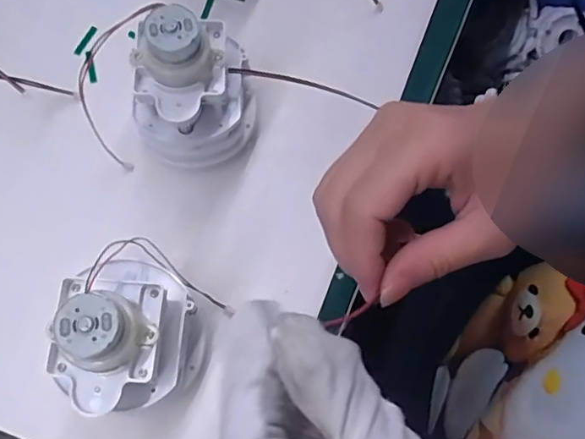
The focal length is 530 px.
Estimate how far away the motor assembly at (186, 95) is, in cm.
27.3
